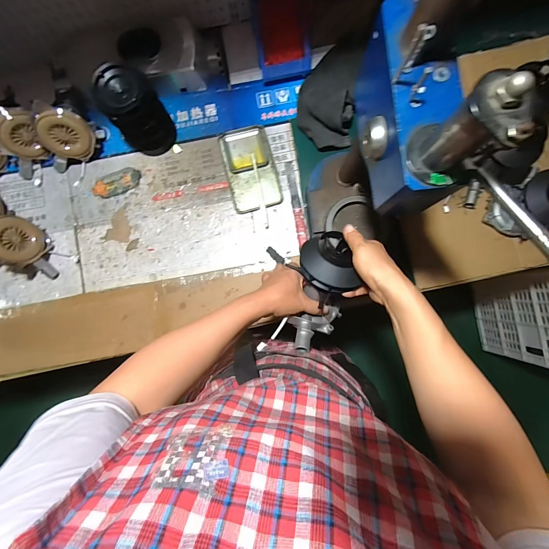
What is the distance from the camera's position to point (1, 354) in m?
0.73

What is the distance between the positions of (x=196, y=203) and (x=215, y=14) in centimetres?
44.3

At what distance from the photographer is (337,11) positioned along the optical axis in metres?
0.64

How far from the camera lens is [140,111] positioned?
0.54 meters

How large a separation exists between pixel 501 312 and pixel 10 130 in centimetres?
161.9

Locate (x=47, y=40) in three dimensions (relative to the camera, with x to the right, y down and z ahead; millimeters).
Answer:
(-517, -534, 643)

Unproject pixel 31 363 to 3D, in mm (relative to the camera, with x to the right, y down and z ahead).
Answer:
(-619, 227, 718)

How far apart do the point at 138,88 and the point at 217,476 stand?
0.65 meters

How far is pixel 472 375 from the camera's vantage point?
300 millimetres

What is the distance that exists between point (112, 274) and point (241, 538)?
0.68m

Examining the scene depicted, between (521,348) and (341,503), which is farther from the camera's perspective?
(521,348)

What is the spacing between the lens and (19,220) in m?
0.65

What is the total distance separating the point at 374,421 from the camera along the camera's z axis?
0.24 m

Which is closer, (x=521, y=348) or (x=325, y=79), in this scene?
(x=325, y=79)

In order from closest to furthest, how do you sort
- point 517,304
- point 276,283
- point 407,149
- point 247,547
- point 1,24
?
1. point 247,547
2. point 407,149
3. point 276,283
4. point 1,24
5. point 517,304

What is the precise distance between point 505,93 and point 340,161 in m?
0.45

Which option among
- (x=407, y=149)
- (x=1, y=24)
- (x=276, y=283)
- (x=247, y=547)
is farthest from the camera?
(x=1, y=24)

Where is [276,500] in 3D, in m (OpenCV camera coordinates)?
(0.001, 0.134, 0.167)

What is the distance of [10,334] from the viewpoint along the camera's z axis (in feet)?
2.42

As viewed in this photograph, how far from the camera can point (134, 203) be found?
0.70 m

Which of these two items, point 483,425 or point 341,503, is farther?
point 483,425

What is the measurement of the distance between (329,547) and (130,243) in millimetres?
705

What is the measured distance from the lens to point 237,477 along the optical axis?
17.6 cm
